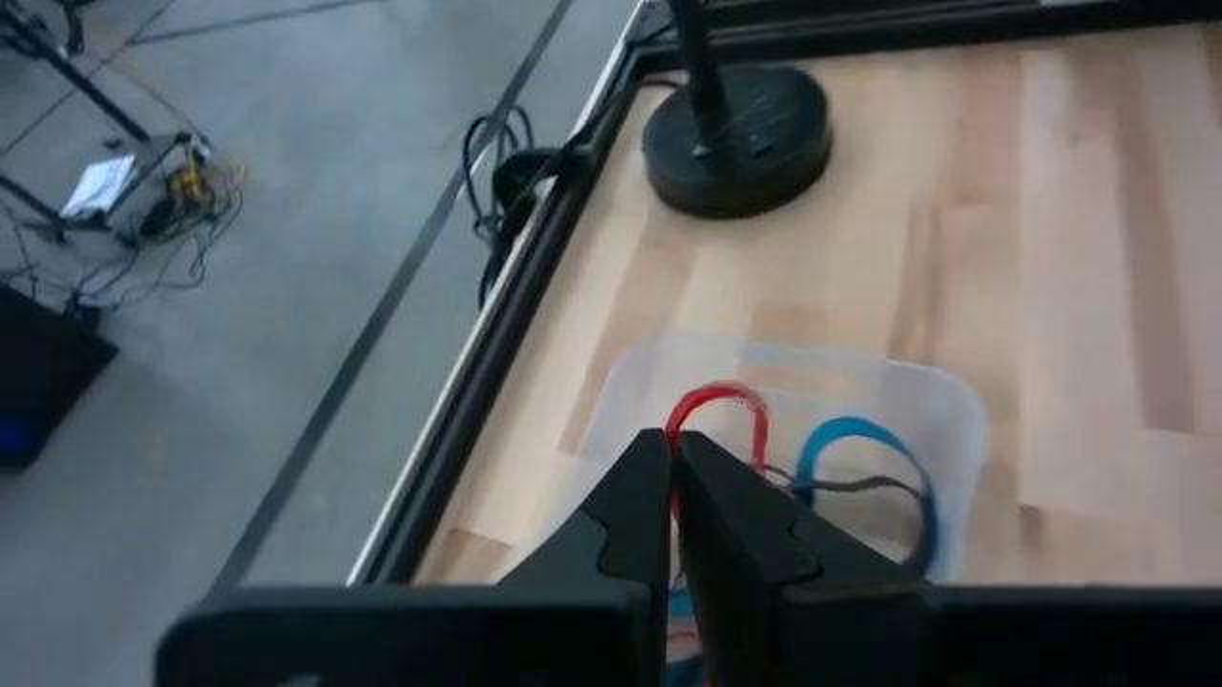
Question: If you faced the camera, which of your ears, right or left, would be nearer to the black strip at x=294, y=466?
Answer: right

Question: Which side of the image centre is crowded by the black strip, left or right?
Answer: left

